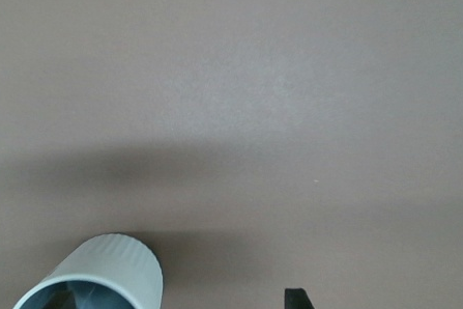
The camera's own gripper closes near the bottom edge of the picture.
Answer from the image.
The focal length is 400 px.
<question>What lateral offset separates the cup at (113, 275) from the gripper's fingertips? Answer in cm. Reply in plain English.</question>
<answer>The lateral offset of the cup at (113, 275) from the gripper fingertips is 4.2 centimetres left.</answer>
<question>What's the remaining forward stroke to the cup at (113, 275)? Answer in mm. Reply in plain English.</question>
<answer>The remaining forward travel before the fingers are even with the cup at (113, 275) is 64 millimetres.</answer>
